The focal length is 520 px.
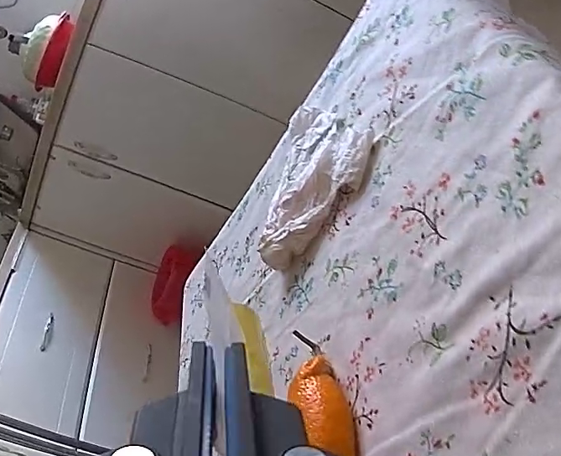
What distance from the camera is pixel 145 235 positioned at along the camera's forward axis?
1.74 m

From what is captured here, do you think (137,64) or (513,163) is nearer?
(513,163)

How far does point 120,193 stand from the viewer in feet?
5.32

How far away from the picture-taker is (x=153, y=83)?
137.1cm

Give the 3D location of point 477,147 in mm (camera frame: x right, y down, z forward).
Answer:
(110, -44, 270)

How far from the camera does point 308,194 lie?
42.5 cm

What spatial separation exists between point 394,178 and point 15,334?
1401mm

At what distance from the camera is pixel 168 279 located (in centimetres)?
160.4

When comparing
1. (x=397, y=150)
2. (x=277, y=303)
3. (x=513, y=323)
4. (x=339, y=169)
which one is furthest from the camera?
(x=277, y=303)

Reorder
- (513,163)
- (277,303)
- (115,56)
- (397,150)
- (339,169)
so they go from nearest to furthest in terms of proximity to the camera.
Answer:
1. (513,163)
2. (397,150)
3. (339,169)
4. (277,303)
5. (115,56)

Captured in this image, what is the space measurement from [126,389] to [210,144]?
2.589ft

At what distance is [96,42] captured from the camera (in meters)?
1.27

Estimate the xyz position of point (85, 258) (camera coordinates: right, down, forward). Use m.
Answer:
(-0.685, 0.108, 1.734)

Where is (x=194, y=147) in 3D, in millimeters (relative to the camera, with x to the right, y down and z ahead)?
(-255, -242, 1531)

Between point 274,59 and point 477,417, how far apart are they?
1271 mm

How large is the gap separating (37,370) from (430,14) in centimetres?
141.4

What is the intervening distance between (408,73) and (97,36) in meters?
1.14

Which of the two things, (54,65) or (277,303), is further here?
(54,65)

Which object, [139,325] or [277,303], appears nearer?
[277,303]

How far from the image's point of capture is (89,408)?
1.36 meters

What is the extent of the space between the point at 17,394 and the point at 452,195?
4.516ft

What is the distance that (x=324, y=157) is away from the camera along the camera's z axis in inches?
16.25

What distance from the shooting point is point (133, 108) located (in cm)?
142.2
